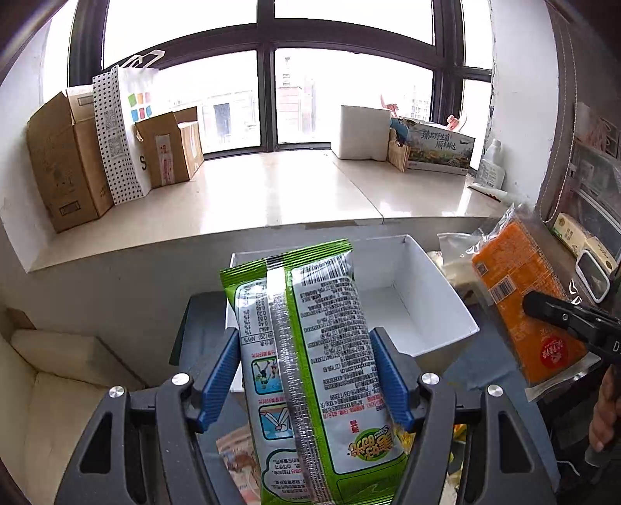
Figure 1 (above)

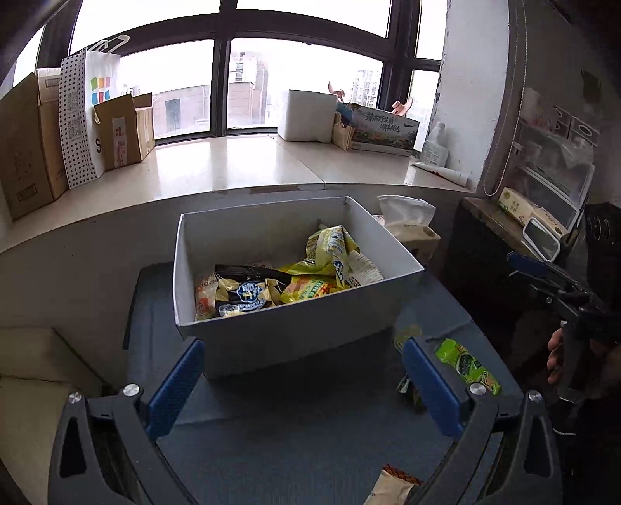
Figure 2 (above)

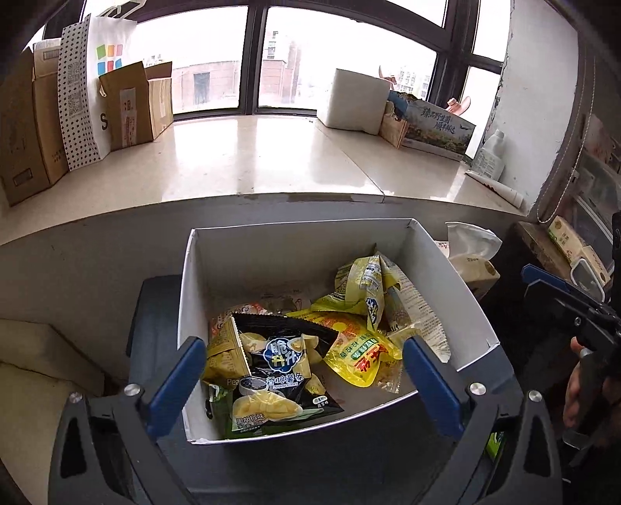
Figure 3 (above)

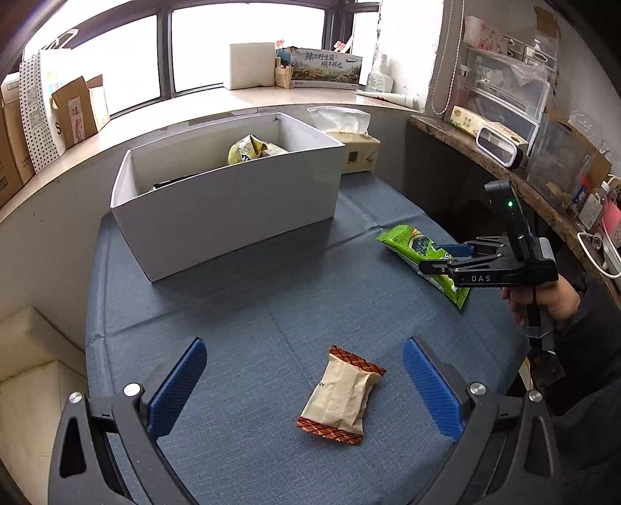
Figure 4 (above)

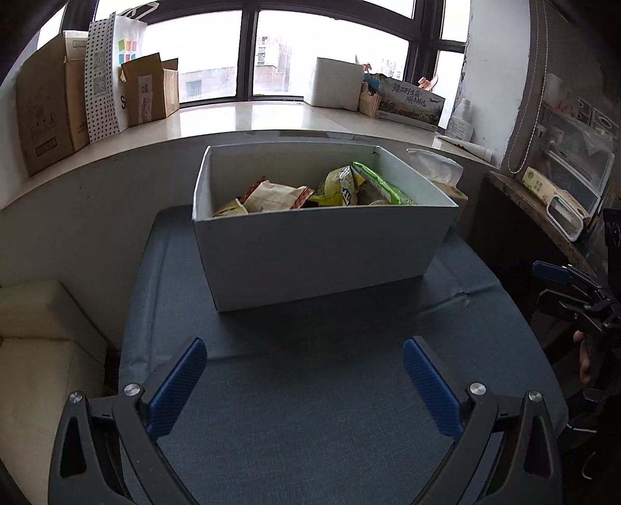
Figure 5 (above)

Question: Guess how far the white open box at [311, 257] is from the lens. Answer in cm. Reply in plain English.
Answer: Approximately 22.5 cm.

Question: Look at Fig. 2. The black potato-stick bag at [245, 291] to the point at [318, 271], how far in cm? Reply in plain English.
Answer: I'd say 10.4 cm.

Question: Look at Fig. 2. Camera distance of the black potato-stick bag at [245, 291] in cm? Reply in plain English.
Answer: 29.6 cm.

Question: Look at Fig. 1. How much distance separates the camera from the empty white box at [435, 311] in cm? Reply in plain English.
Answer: It's 31.5 cm away.

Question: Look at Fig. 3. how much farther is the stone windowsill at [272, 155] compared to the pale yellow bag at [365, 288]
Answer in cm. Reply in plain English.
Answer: That's about 11.6 cm.

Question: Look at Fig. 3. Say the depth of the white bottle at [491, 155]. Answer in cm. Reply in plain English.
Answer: About 49.4 cm.

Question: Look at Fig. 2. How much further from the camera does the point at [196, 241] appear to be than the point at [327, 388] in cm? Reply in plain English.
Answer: By about 7.9 cm.

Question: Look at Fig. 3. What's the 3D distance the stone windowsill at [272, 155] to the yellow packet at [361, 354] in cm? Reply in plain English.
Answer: Best guess: 33.4 cm.

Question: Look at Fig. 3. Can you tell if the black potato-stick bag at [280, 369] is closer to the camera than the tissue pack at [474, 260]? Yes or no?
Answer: yes

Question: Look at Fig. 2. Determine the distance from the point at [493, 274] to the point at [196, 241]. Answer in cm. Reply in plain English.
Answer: Straight line: 133.6 cm.

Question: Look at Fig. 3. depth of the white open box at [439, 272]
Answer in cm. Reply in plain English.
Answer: Somewhere near 26.7 cm.

